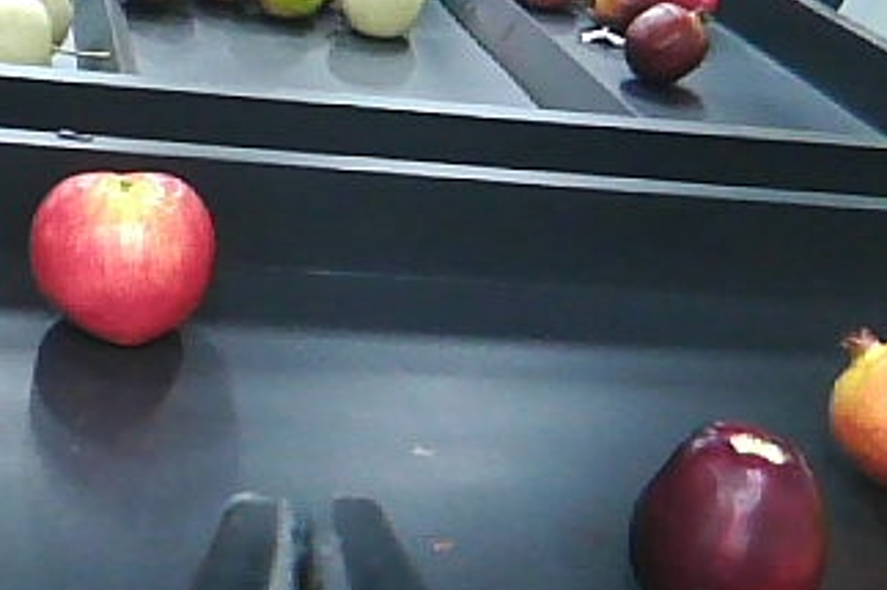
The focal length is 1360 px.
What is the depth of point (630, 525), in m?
0.582
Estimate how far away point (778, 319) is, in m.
0.873
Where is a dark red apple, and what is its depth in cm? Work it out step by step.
Position in the image: (731, 514)
Opposite edges: (630, 532), (825, 532)
Apparent span = 825 - 630 = 195 px
True span ≈ 7.5 cm
Depth = focal length × true span / apparent span = 1360 × 7.5 / 195 = 52.3 cm
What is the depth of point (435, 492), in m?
0.645
